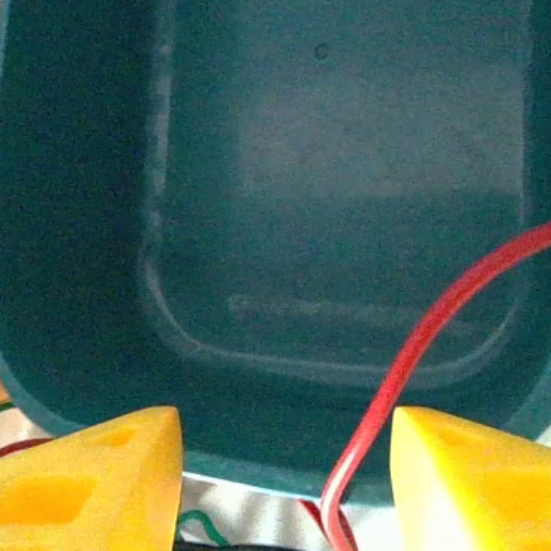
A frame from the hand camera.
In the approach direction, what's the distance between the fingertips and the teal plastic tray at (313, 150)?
Approx. 0.12 meters.
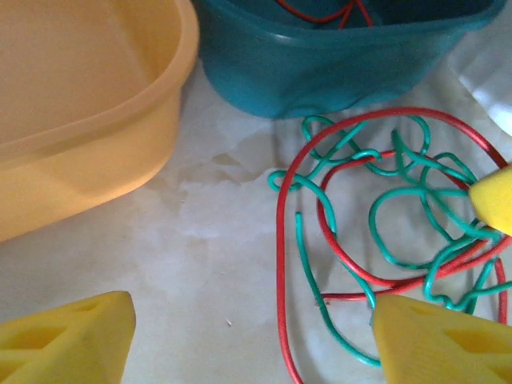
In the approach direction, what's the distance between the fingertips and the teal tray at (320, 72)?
Approx. 0.08 meters.
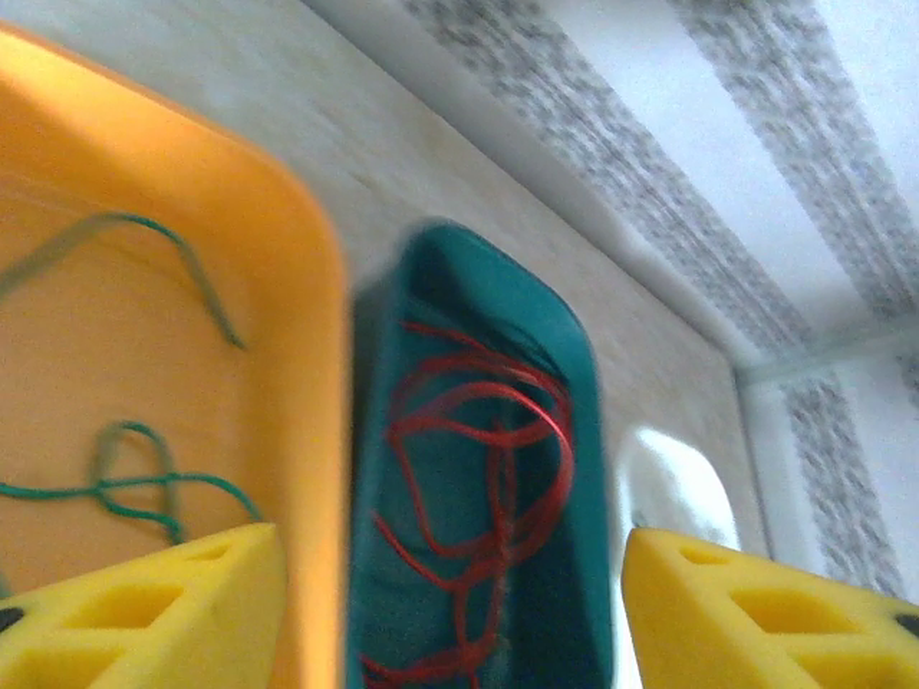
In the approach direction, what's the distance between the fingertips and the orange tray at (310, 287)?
Approx. 0.15 meters.
